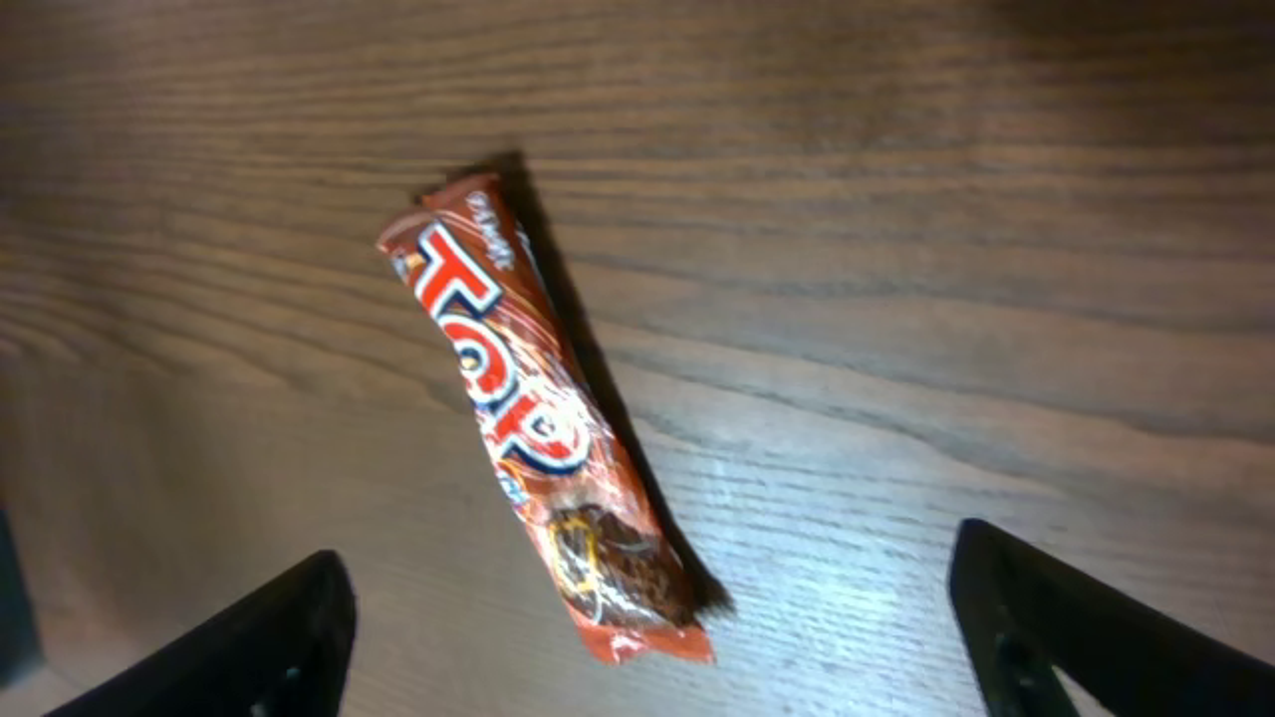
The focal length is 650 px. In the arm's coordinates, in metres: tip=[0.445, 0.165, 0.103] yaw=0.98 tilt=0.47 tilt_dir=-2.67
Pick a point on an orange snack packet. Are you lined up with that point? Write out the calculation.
Orange snack packet: pixel (453, 241)
Going straight down, the gripper lands at: (782, 403)
Error right in the picture: about -0.099 m
Error up in the picture: about 0.047 m
Picture right, in the arm's axes = (cos(yaw), sin(yaw)) = (cos(0.98), sin(0.98)) = (0.557, 0.830)
Picture up, in the arm's axes = (-sin(yaw), cos(yaw)) = (-0.830, 0.557)
Move = error right * picture right + error up * picture up = -0.099 * (0.557, 0.830) + 0.047 * (-0.830, 0.557) = (-0.094, -0.056) m
Goal = tip + move = (0.445, 0.165) + (-0.094, -0.056) = (0.351, 0.109) m
Distance to move = sqrt((-0.094)^2 + (-0.056)^2) = 0.109 m
Lined up (within 0.02 m)? 0.109 >= 0.02, so no
